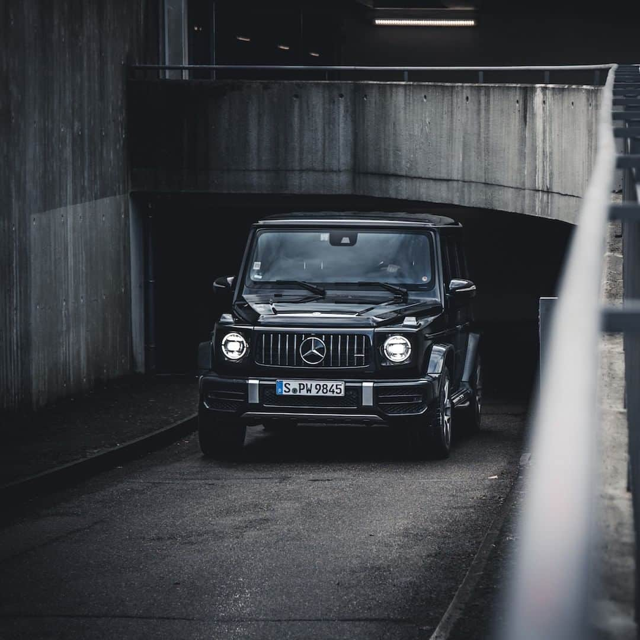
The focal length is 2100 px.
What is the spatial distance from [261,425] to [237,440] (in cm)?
446

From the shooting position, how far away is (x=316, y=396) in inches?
689

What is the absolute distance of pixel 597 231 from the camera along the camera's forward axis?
15.3 ft

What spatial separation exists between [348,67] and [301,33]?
1675cm

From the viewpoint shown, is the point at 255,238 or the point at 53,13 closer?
the point at 255,238

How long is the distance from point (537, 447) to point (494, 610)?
5.35 meters

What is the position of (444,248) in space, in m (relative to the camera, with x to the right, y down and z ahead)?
(1.16, -0.67, 19.62)

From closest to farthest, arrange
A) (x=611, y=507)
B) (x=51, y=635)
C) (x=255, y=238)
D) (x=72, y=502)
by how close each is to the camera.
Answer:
(x=611, y=507)
(x=51, y=635)
(x=72, y=502)
(x=255, y=238)

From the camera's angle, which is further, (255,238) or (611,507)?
(255,238)

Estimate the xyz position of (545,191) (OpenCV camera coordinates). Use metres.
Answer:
(2.90, -1.66, 27.04)

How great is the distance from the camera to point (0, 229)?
72.4 feet

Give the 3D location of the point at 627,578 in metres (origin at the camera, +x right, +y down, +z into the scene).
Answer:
(0.54, 0.46, 3.70)

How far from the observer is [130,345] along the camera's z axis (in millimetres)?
30873

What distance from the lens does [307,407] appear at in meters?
17.5

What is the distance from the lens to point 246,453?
19.1 meters

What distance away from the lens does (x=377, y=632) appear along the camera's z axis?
9266 millimetres

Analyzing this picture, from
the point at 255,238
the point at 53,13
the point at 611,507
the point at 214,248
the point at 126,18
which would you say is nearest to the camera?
the point at 611,507

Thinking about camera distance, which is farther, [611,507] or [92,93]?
[92,93]

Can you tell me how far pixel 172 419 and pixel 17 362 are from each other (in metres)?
1.94

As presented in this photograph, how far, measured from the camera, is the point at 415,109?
3050 cm

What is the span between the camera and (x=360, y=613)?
981 centimetres

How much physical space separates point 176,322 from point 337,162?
494 cm

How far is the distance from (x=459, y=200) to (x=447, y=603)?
65.3ft
